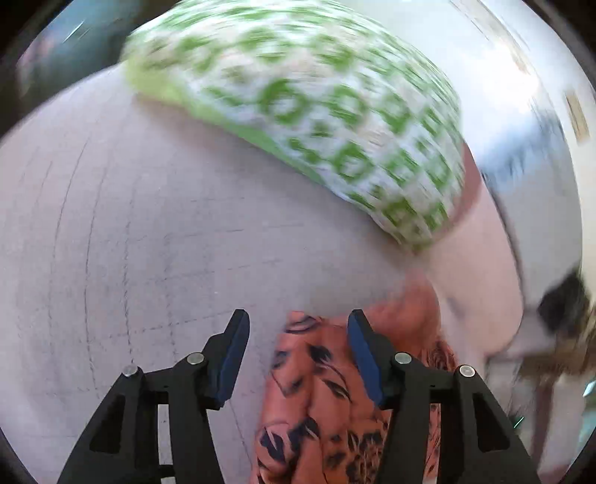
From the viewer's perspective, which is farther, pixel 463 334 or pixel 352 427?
pixel 463 334

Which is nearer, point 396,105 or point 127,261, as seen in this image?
point 127,261

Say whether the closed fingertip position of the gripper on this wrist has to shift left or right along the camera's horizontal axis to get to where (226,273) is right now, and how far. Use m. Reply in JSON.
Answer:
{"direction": "left", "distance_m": 0.057}

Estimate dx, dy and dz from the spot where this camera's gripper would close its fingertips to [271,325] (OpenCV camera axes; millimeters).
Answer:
(-21, 24, 57)

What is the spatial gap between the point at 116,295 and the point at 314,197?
0.24m

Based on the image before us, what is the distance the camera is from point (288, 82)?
15.2cm

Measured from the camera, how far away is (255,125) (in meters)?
0.19

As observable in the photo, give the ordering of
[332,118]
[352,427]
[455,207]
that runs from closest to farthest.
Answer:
[352,427], [332,118], [455,207]

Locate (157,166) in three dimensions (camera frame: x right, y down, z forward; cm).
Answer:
(-12.6, -8.1, 16.9)

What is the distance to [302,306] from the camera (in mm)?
213

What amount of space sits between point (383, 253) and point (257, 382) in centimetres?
25.8

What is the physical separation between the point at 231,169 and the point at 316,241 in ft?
0.39

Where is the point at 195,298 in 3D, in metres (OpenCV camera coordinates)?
(-0.076, 0.032, 0.158)

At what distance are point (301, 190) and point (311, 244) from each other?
71mm

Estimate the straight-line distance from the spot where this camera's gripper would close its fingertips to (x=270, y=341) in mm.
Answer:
67

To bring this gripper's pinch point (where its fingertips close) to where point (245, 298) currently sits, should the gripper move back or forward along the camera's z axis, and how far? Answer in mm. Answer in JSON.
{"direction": "forward", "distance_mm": 52}

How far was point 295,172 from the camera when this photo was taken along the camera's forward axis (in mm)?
270

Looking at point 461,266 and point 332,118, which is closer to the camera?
point 332,118

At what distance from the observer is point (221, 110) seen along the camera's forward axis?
17.1 cm

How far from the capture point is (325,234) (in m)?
0.26

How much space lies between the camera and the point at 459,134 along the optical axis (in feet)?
0.80

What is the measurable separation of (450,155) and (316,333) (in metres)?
0.27

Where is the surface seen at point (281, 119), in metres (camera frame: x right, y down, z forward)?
(-0.013, -0.122, 0.177)

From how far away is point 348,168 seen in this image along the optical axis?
22.1 cm

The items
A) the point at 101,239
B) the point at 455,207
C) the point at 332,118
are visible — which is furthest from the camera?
the point at 455,207

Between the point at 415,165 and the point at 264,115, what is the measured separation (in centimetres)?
17.2

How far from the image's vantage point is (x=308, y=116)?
17.6cm
